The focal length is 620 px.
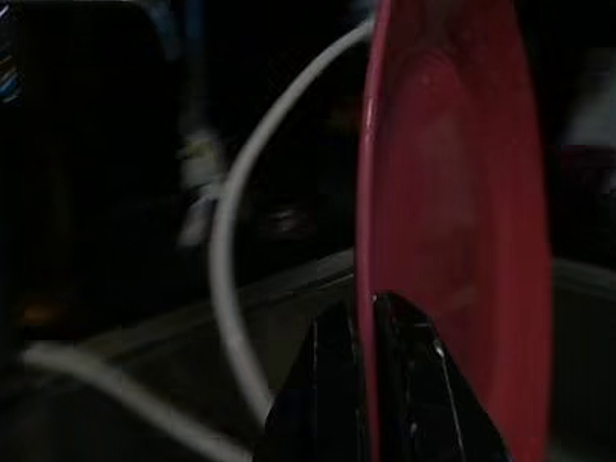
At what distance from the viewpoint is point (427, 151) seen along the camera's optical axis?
0.186 metres

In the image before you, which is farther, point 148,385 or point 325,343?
point 148,385

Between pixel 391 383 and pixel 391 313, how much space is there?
0.59 inches

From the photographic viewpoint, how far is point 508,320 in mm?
240

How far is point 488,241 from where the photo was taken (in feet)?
0.768

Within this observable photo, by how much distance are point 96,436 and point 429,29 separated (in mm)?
369

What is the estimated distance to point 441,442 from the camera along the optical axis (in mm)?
74

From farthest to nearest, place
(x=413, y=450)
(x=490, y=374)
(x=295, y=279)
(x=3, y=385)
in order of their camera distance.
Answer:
1. (x=295, y=279)
2. (x=3, y=385)
3. (x=490, y=374)
4. (x=413, y=450)

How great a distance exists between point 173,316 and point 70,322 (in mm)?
74

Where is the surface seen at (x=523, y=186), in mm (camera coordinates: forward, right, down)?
(249, 88, -18)

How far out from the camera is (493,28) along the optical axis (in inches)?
8.09

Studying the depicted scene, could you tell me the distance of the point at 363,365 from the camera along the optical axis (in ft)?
0.290

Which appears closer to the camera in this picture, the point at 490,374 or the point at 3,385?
the point at 490,374

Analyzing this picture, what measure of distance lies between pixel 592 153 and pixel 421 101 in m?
0.632

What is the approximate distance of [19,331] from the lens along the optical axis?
0.404 m

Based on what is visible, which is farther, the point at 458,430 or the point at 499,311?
the point at 499,311

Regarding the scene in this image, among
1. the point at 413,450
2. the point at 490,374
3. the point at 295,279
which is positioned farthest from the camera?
the point at 295,279

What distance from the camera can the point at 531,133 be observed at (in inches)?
9.53

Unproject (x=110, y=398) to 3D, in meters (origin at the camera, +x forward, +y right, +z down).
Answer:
(0.435, -0.137, 0.117)

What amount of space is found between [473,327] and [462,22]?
0.103 m

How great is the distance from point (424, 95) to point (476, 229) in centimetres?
6.3

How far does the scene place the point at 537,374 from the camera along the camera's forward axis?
0.766 ft

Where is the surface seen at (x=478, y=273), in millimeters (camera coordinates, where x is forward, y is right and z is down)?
(222, 62, 15)
